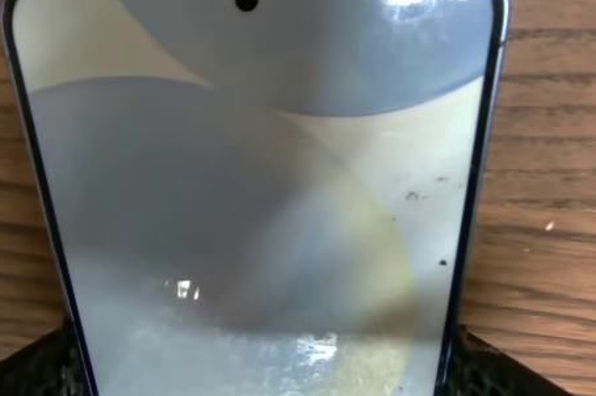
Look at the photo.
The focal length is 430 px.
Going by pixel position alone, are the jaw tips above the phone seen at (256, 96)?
no
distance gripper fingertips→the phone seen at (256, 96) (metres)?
0.06
